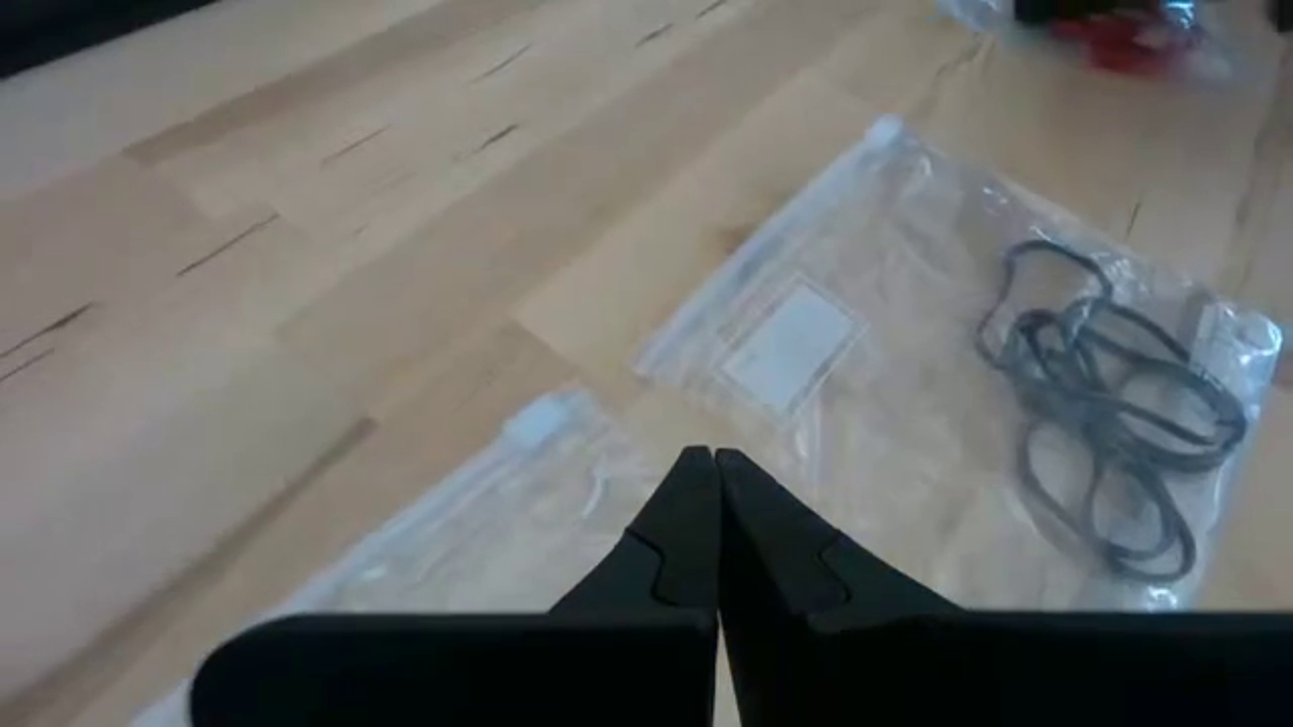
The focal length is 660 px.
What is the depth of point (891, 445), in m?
0.183
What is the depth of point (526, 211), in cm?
21.2
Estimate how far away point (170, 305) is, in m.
0.174
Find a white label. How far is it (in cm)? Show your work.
Pixel: (778, 362)
Opposite edges: (763, 323), (820, 375)
Apparent size = √((820 - 763)² + (375 - 323)²) = 77 px
True size ≈ 2.3 cm
Depth = focal length · true size / apparent size = 660 · 2.3 / 77 = 19.7 cm
